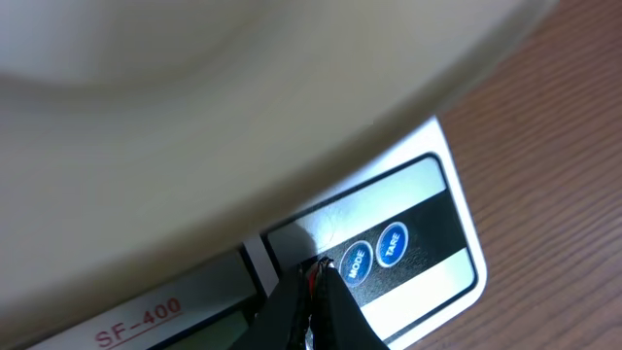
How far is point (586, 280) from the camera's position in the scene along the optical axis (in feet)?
0.49

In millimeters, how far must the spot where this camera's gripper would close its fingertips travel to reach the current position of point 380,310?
29

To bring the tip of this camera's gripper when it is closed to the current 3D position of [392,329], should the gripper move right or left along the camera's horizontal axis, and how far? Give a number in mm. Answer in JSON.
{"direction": "right", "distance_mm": 28}

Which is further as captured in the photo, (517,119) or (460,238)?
(517,119)

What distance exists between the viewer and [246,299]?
0.09 m

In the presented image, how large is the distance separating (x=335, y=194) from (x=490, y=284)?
88mm

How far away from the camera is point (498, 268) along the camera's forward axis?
0.14 m

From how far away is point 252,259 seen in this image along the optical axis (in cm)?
9.4

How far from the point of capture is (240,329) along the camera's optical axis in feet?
0.31

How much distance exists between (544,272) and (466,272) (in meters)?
0.06

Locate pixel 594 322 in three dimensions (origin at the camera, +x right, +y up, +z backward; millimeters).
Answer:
(132, -69, -147)

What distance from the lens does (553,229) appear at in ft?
0.48

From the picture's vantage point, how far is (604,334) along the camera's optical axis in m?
0.15

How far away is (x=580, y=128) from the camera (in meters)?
0.16

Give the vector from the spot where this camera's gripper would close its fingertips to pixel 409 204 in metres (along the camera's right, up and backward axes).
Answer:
(0.034, 0.024, -0.014)

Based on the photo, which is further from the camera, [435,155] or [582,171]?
[582,171]

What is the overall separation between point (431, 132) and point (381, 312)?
6.5 centimetres

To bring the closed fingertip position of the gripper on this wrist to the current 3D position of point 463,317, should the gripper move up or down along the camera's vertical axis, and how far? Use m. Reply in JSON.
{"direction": "down", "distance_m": 0.026}

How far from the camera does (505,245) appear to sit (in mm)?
140

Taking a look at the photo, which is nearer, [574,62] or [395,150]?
[395,150]

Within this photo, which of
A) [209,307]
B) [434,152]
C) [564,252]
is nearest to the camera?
[209,307]

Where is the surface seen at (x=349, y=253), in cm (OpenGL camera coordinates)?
(1.2, -2.5, -10.3)

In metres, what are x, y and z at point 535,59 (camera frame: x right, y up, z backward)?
(0.110, 0.057, -0.155)

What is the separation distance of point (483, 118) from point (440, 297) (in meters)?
0.08

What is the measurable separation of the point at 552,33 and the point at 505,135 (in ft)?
0.21

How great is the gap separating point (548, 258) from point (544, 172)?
40 mm

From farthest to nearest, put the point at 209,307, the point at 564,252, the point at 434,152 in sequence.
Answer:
the point at 564,252
the point at 434,152
the point at 209,307
